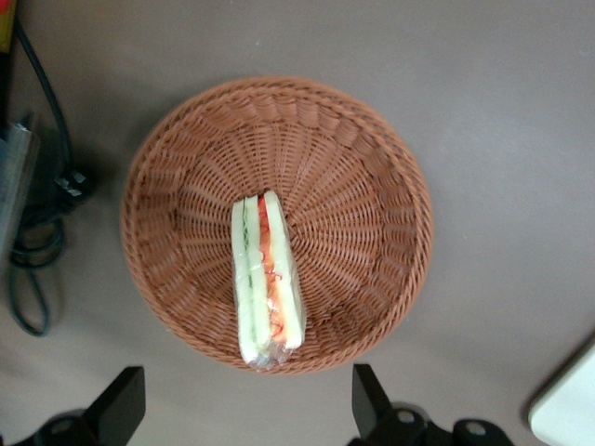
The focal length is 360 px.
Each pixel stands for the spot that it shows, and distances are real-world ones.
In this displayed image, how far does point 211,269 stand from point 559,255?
1.225 feet

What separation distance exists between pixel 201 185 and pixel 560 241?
1.245ft

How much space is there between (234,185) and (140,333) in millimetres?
226

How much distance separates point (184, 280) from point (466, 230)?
1.001 ft

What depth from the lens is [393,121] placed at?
0.351 metres

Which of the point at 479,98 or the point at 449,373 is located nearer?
the point at 479,98

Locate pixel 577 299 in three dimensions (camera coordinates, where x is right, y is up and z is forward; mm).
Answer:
(307, -80, 397)

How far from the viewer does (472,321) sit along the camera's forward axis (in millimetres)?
411

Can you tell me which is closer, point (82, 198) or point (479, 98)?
point (479, 98)

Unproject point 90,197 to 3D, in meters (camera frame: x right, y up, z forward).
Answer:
(-0.221, 0.032, 0.378)

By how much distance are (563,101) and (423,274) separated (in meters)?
0.211

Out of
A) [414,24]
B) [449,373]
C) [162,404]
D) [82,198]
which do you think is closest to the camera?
[414,24]

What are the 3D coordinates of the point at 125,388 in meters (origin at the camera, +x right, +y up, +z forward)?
(-0.060, -0.055, 0.123)

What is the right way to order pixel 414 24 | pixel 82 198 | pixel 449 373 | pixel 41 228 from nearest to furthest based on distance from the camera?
pixel 414 24 → pixel 82 198 → pixel 41 228 → pixel 449 373

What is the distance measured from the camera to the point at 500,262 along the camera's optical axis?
0.388 meters

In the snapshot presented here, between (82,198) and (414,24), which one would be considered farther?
(82,198)

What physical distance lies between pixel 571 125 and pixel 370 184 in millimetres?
199

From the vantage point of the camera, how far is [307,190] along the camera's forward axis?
35.7 cm

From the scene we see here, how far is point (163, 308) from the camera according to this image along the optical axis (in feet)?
1.193

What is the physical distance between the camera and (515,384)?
0.432 meters

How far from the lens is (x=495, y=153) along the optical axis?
1.167 ft

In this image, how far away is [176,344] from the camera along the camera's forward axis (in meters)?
0.439

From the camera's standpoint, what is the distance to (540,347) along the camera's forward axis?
0.416 metres
